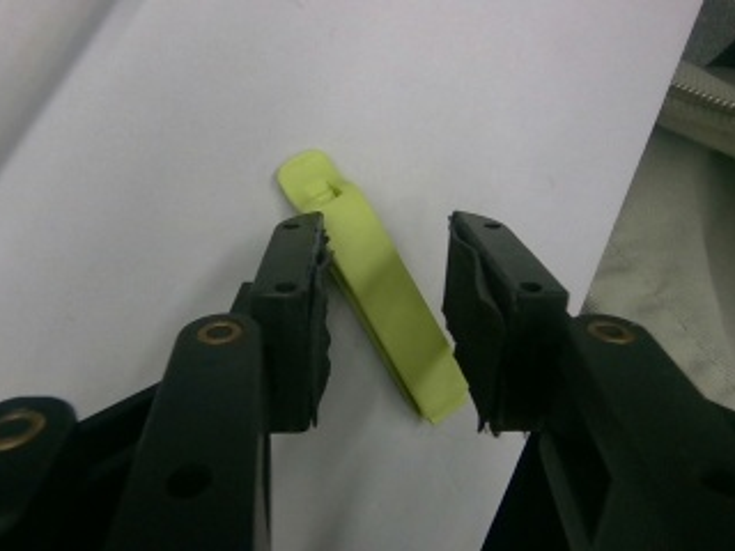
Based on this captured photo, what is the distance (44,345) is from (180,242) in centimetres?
3.4

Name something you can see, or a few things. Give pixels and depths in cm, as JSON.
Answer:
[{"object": "white table", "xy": [97, 173], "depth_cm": 10.3}, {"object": "yellow-green plastic lever", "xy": [380, 304], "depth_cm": 11.1}]

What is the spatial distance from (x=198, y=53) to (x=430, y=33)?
0.057 meters

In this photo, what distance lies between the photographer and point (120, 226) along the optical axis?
103 millimetres

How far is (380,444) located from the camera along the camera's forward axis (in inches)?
4.50

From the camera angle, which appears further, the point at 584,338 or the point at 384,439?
the point at 384,439

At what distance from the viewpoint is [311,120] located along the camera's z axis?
0.116m

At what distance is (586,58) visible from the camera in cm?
13.8

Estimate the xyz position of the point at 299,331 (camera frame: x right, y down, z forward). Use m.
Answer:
(-0.010, 0.009, 0.076)

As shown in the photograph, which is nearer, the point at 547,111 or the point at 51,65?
the point at 51,65

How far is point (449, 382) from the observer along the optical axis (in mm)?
116

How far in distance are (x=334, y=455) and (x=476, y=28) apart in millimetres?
112

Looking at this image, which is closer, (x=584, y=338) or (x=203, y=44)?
(x=584, y=338)

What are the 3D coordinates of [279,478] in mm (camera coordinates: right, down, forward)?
(-19, 44, 107)

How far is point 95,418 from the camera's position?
0.215 ft

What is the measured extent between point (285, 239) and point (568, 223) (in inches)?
3.13

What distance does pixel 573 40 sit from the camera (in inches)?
5.40

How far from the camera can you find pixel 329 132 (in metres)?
0.117
